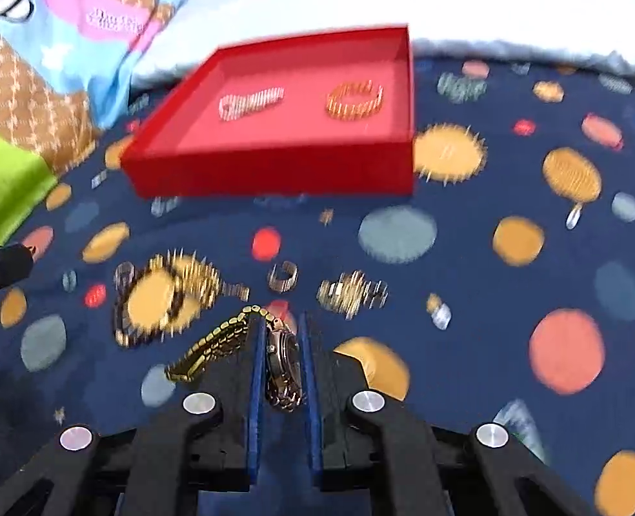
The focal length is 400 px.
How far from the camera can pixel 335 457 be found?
0.072 meters

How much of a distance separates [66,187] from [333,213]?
32.4 cm

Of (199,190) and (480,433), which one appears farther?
(199,190)

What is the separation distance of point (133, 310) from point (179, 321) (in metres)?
0.041

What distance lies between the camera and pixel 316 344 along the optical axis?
10.7 cm

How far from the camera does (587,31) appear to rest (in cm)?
37.1

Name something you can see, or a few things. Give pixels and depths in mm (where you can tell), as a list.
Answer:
- bedspread (572, 284): 209 mm
- red tray (282, 171): 281 mm
- gold watch (283, 365)

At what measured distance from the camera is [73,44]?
49.5 cm

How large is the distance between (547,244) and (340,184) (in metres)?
0.150

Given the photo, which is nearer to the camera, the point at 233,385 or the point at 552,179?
the point at 233,385

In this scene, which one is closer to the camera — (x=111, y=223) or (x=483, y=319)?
(x=483, y=319)

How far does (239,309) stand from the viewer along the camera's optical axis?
0.246 metres

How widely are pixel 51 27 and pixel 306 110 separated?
501mm

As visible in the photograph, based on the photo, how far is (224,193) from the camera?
0.312 m

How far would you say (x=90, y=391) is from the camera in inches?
8.63

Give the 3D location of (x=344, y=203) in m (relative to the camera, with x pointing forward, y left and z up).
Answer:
(0.283, -0.019, 0.038)

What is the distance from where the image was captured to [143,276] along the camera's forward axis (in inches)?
10.88

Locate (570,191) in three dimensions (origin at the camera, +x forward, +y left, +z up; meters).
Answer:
(0.255, -0.191, 0.046)
